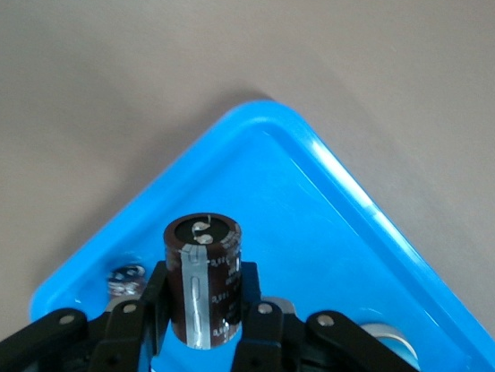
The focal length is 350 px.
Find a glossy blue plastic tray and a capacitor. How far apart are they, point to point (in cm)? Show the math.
Glossy blue plastic tray: at (325, 247), depth ≈ 27.9 cm
Capacitor: at (201, 241), depth ≈ 12.9 cm
Gap across the image ≈ 9.7 cm
Depth gap = 27.9 - 12.9 = 15.0 cm
Distance = √(gap across the image² + depth gap²) = √(9.7² + 15.0²) = 17.9 cm
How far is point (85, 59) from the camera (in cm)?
25.5
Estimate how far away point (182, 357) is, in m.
0.301
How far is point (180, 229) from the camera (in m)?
0.139
